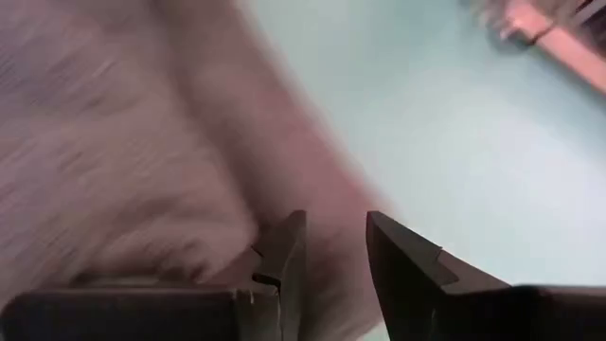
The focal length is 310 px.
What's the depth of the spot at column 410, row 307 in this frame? Maybe 2.8 in.
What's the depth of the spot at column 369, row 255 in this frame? Maybe 3.9 in.
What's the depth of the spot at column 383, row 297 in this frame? Maybe 3.4 in.
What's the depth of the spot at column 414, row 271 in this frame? Maybe 2.7 in.
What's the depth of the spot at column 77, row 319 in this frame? Maybe 1.3 in.
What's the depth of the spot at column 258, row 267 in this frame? Maybe 2.5 in.
